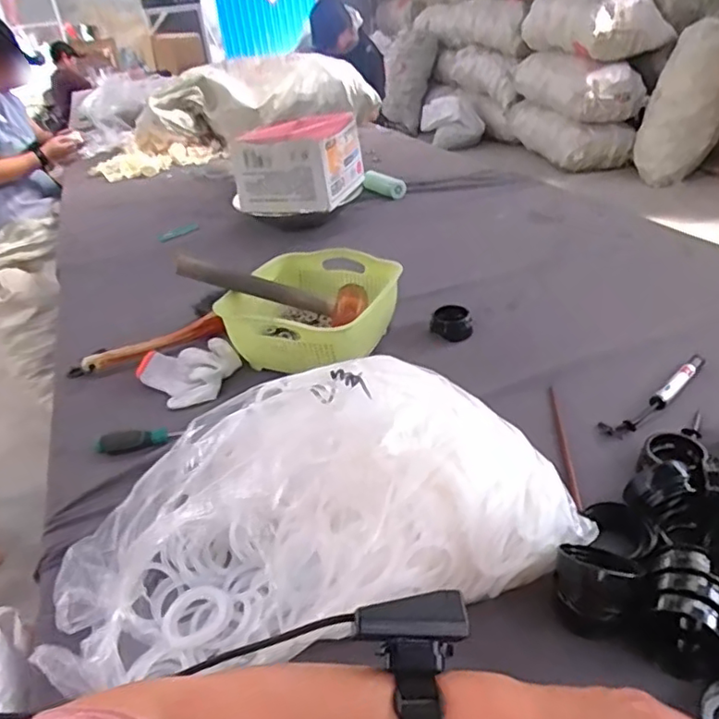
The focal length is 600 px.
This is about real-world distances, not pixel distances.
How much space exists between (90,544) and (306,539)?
19.2cm

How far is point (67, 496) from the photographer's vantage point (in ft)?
2.402

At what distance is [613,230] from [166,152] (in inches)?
75.64

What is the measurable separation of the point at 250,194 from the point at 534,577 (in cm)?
111.0

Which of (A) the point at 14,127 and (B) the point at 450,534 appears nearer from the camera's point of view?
(B) the point at 450,534

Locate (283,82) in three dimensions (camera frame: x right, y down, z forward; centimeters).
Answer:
(-29.7, -107.8, 233.4)

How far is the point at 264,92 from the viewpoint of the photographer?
237.4 cm

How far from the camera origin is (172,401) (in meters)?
0.865

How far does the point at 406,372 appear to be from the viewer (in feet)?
1.733

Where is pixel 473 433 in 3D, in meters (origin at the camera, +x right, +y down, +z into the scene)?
(0.094, 0.061, 0.491)

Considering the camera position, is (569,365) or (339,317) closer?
(569,365)

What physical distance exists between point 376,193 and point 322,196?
319mm

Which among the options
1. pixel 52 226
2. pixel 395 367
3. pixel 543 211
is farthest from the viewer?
pixel 52 226

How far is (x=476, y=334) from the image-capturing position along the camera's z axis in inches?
36.76

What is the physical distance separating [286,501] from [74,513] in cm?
28.8

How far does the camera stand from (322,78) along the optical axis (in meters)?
2.265

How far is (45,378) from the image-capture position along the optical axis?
6.952 feet

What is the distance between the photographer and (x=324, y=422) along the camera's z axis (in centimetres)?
47.6

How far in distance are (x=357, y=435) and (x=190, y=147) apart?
92.62 inches

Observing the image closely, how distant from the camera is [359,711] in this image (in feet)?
1.067

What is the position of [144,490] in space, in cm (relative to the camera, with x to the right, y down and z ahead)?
(-19.6, 11.9, 54.8)

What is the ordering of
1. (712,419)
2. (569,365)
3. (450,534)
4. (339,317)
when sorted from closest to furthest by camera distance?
(450,534) < (712,419) < (569,365) < (339,317)

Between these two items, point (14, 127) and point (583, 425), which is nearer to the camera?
point (583, 425)
